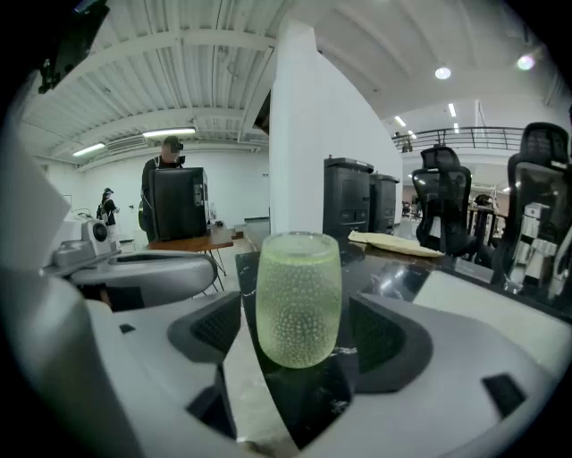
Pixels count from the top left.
camera-to-point (345, 276) distance (inches) = 8.6
closer to camera (point (347, 260) vs the green dimpled cup seen at (298, 291)) = green dimpled cup seen at (298, 291)
front-most of point (318, 109), point (190, 268) = point (190, 268)
the green dimpled cup seen at (298, 291) ↔ point (318, 109) distance (inches) = 39.0
